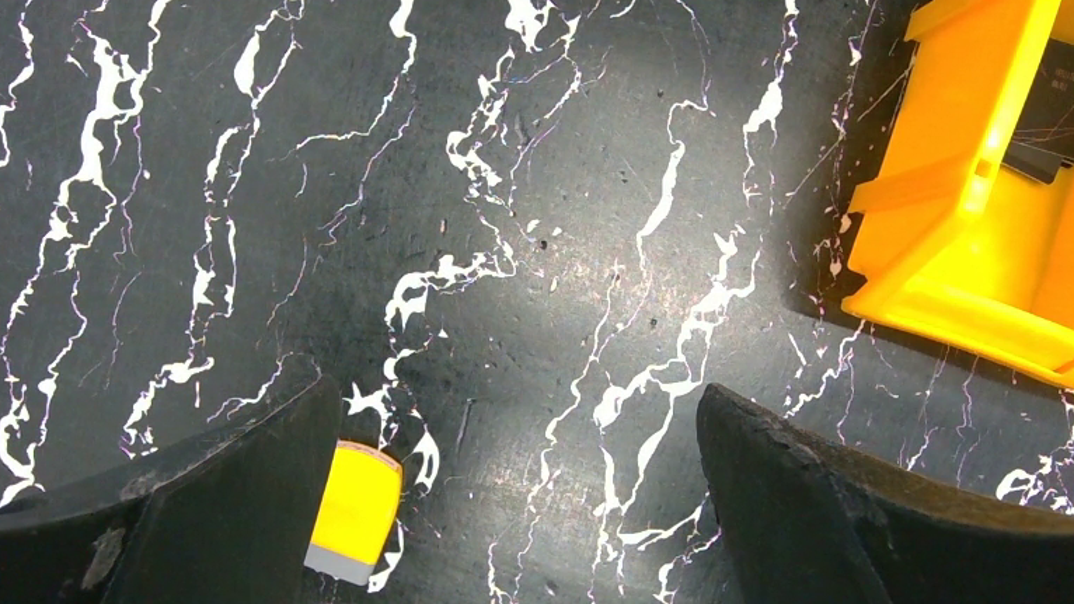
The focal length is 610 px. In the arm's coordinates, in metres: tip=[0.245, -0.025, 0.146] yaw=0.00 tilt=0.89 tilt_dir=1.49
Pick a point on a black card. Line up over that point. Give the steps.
Black card: pixel (1062, 105)
Where the gripper would land: (488, 361)
Gap right in the image ≈ 0.280 m
Gap up in the image ≈ 0.125 m
Image right, in the arm's axes = (cos(yaw), sin(yaw)) = (cos(0.00), sin(0.00)) = (1.000, 0.000)
Image up, in the arm's axes = (-sin(yaw), cos(yaw)) = (0.000, 1.000)
Move = gap right × image right + gap up × image up = 0.280 × (1.000, 0.000) + 0.125 × (0.000, 1.000) = (0.280, 0.125) m
Goal = tip + move = (0.245, -0.025) + (0.280, 0.125) = (0.525, 0.100) m
Length of the move = √(0.280² + 0.125²) = 0.307 m
Already lined up (within 0.02 m)? 0.307 ≥ 0.02, so no
